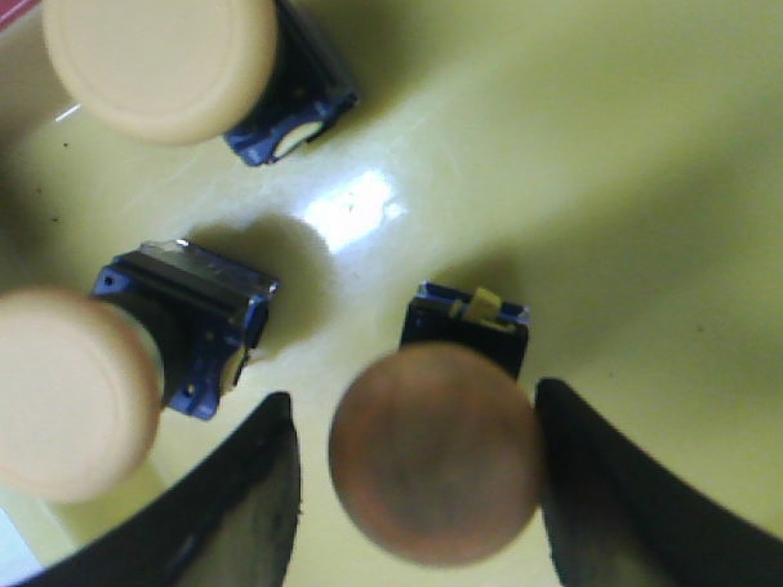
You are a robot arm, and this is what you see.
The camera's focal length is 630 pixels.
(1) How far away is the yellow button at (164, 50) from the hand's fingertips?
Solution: 8.1 cm.
